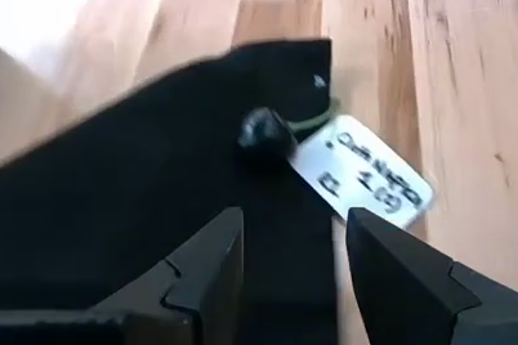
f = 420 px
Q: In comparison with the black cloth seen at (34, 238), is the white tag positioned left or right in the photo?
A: Right.
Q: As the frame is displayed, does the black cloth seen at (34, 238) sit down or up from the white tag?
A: Down.
